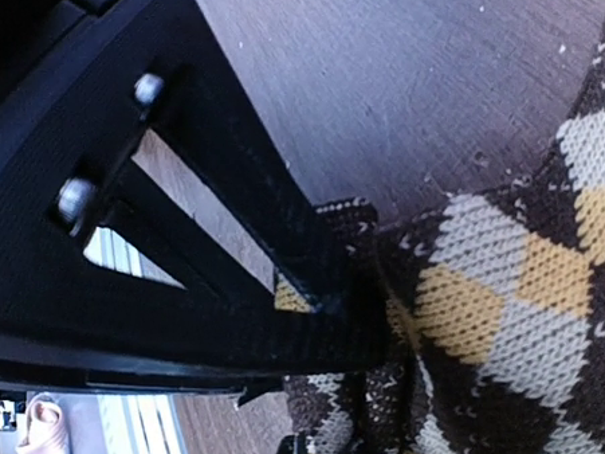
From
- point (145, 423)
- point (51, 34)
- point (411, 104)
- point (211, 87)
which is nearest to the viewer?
point (51, 34)

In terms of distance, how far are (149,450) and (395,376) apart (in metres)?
0.187

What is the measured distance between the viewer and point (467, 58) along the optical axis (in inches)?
3.41

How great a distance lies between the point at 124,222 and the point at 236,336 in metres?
0.050

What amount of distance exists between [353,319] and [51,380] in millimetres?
57

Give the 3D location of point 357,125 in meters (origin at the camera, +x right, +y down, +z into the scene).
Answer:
(0.014, -0.026, 0.113)

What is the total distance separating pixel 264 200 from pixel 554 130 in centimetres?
5.3

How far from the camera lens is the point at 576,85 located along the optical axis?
67 millimetres

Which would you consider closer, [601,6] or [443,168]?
[601,6]

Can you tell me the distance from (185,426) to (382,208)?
0.137 metres

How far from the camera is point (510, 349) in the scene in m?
0.056

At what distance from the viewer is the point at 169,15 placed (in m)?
0.066

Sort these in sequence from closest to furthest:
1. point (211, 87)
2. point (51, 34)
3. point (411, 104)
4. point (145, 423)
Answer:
point (51, 34) → point (211, 87) → point (411, 104) → point (145, 423)

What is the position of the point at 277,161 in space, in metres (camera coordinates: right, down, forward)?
(-0.004, -0.011, 0.079)

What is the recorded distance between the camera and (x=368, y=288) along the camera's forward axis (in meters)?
0.090

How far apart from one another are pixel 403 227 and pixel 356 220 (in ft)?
0.094

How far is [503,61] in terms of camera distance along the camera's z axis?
0.079 m

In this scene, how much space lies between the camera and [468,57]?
8.6 centimetres

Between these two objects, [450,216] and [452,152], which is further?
[452,152]

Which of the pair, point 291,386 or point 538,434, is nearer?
point 538,434

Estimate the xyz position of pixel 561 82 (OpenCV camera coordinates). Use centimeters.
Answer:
(4.6, -2.6, 6.9)

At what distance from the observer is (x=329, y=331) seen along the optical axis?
0.079m

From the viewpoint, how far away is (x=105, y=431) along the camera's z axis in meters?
0.278
